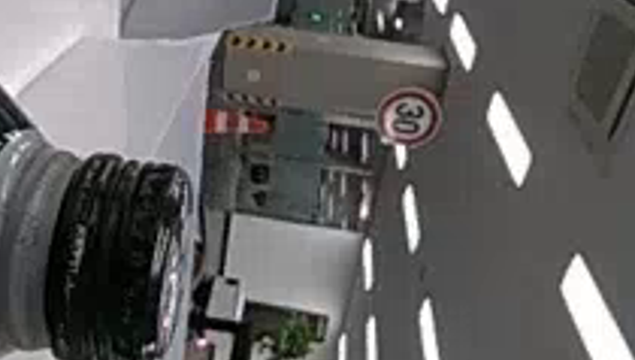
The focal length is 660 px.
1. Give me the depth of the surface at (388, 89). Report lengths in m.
8.667 metres
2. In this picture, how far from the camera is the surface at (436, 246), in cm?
742.4 centimetres
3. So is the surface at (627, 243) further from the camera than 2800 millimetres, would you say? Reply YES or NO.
YES
